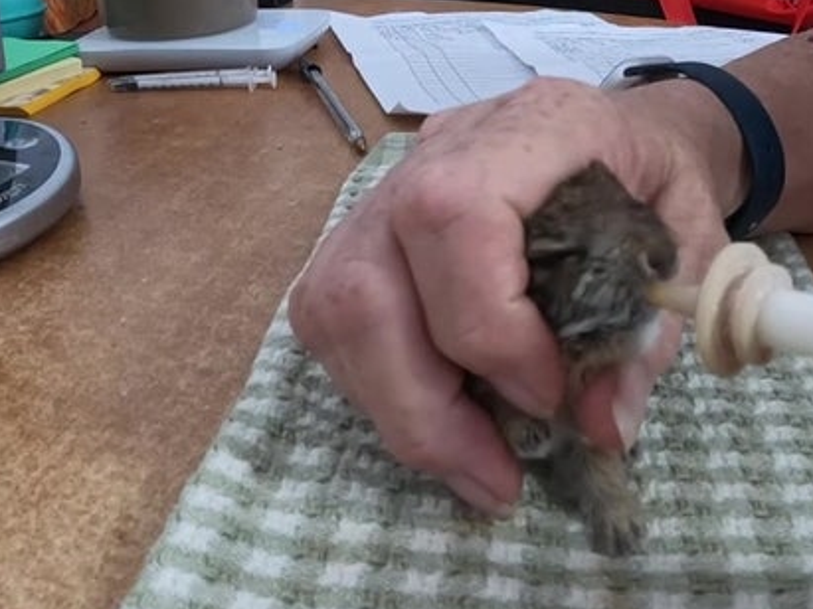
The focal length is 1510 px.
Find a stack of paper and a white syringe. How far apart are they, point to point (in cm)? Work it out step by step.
Stack of paper: pixel (511, 50), depth ≈ 88.6 cm
White syringe: pixel (196, 80), depth ≈ 82.1 cm
Difference across the image ≈ 17.5 cm
Depth difference = 88.6 - 82.1 = 6.5 cm
Straight-line distance = √(difference across the image² + depth difference²) = √(17.5² + 6.5²) = 18.7 cm
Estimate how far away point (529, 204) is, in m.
0.451
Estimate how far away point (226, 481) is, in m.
0.462
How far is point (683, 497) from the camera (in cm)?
47.5
